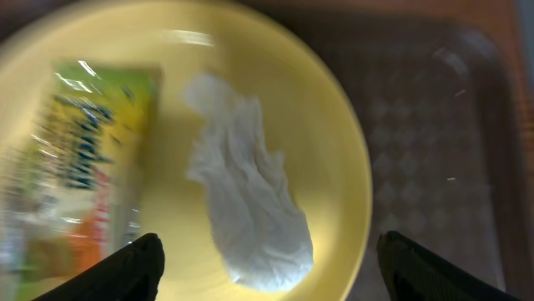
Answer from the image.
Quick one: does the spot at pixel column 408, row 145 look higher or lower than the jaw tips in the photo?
higher
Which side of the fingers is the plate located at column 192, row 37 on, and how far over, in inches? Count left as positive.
1.6
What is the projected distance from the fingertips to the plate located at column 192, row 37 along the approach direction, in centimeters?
8.6
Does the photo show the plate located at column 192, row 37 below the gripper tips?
no
